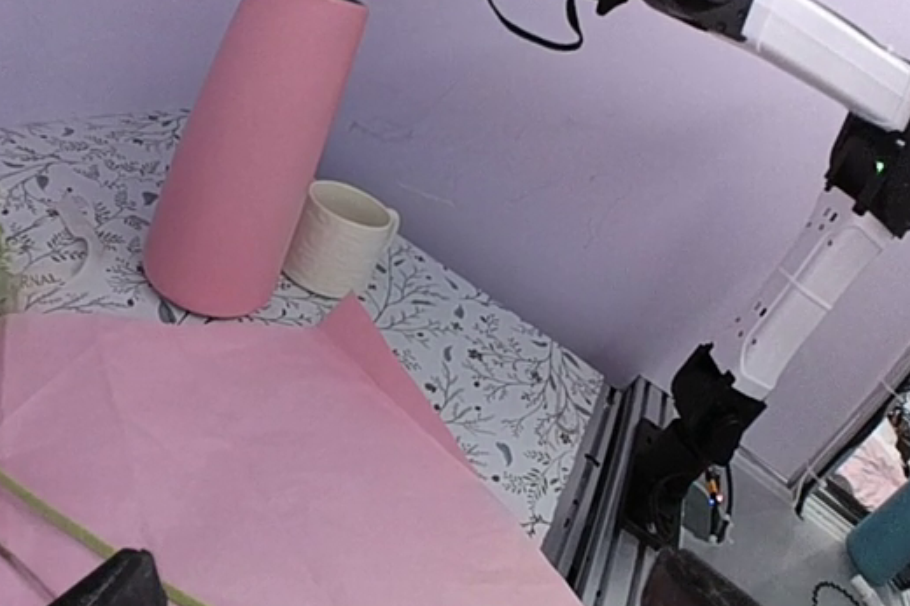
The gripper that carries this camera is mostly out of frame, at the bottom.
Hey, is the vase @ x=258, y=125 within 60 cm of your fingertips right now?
Yes
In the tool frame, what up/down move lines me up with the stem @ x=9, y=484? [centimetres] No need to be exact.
Down 12 cm
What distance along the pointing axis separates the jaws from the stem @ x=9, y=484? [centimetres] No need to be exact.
13 cm
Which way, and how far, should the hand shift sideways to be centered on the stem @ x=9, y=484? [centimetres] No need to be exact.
Left 21 cm
